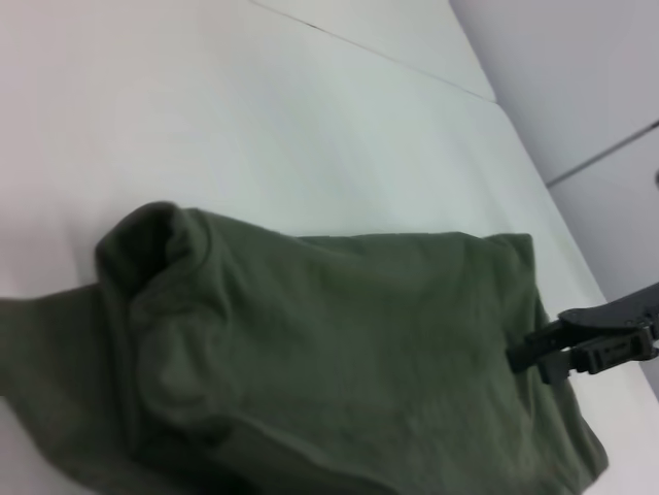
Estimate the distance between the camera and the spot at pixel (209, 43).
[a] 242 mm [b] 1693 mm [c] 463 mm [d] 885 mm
c
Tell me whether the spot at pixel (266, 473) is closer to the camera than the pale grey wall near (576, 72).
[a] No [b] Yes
b
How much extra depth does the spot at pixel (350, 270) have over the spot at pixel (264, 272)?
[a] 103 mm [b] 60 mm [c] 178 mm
b
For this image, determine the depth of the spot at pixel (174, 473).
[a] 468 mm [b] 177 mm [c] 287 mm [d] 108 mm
c
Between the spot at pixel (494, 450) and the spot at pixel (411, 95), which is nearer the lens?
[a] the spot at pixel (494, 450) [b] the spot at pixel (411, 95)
a
